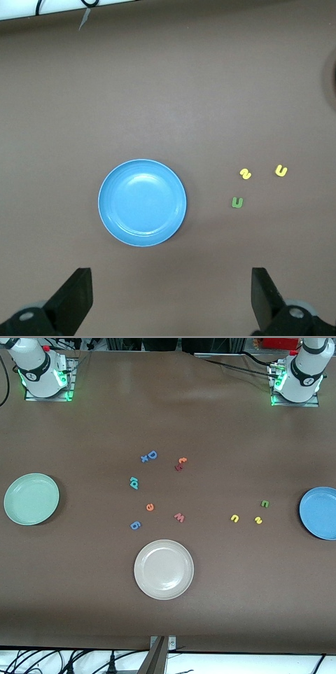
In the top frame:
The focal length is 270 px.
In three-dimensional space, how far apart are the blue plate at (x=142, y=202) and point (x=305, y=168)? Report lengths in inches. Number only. 15.3
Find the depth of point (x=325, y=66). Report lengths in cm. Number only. 60.0
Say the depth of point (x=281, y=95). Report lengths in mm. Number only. 609
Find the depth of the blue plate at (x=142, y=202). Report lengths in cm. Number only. 63.2
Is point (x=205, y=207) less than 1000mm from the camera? yep
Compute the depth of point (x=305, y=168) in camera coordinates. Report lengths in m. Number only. 0.610
